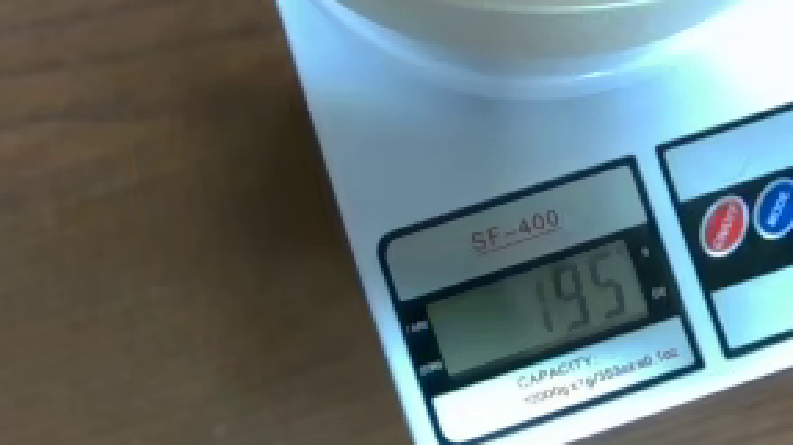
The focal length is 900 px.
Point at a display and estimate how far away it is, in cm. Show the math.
Location: (573, 297)
Edge pixels: (439, 342), (636, 277)
Size in pixels = sqrt((636 - 439)^2 + (342 - 277)^2) = 207 px
Actual size: about 5.1 cm
Depth = focal length * actual size / size in pixels = 900 * 5.1 / 207 = 22.2 cm
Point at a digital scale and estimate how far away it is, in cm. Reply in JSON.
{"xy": [664, 216], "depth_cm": 22.3}
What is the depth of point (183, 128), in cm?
24.6
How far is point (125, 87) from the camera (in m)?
0.25
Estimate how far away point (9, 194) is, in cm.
24.2
